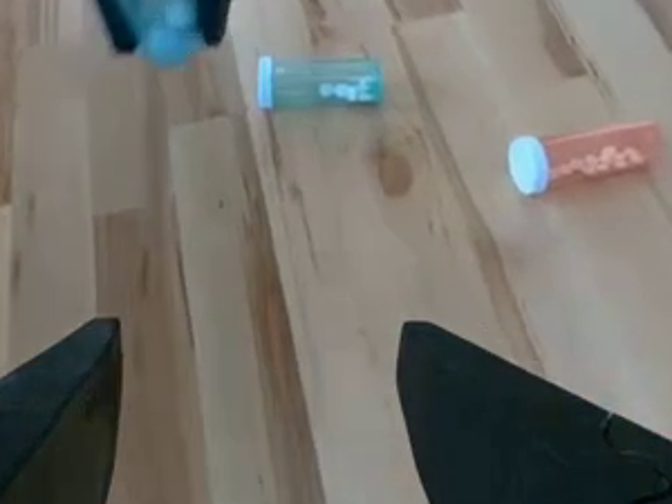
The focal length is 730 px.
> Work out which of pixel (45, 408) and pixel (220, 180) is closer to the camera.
pixel (45, 408)
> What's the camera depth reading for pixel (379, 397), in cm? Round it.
about 31 cm
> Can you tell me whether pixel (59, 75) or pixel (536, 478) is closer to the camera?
pixel (536, 478)
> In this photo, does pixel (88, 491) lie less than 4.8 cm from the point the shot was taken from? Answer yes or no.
no
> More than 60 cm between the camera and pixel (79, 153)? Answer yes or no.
no
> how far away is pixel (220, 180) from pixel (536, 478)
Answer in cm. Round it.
about 31 cm
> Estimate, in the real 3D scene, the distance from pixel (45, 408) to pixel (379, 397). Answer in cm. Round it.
about 25 cm
